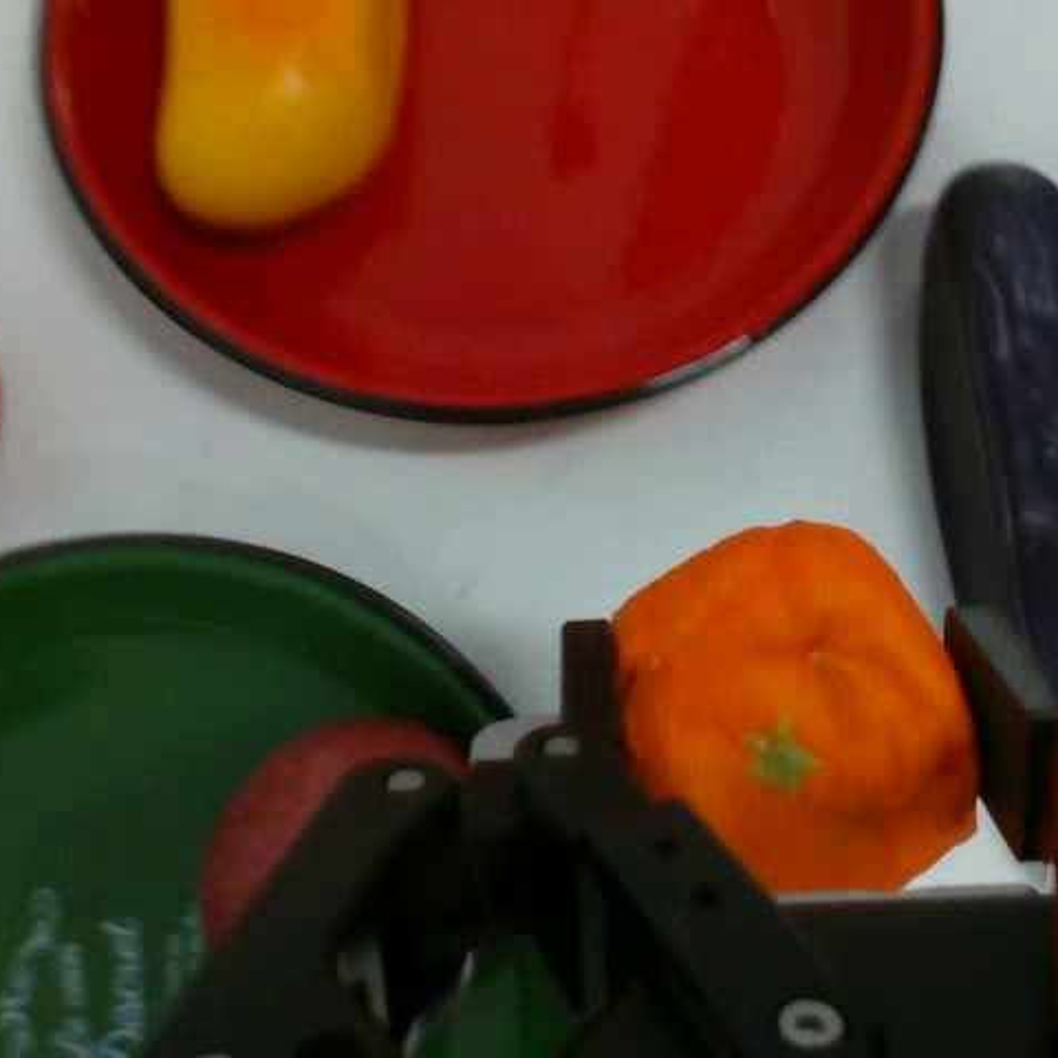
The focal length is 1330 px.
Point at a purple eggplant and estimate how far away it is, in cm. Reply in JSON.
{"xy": [1010, 373], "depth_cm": 32.3}
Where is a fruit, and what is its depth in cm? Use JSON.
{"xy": [281, 93], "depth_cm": 33.0}
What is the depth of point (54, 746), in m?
0.319
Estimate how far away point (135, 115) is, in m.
0.360
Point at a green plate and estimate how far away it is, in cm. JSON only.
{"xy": [69, 699], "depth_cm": 31.9}
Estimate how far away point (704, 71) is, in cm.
37.9
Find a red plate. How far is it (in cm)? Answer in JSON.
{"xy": [618, 186], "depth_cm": 36.8}
